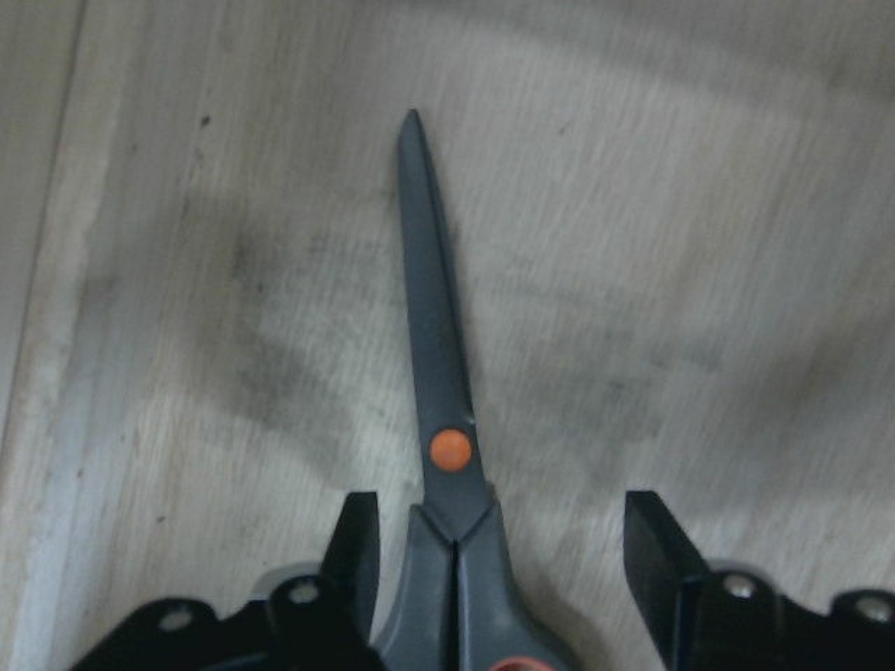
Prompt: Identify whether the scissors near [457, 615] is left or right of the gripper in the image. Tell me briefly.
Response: With respect to the fingers, the scissors near [457, 615] is located on the left.

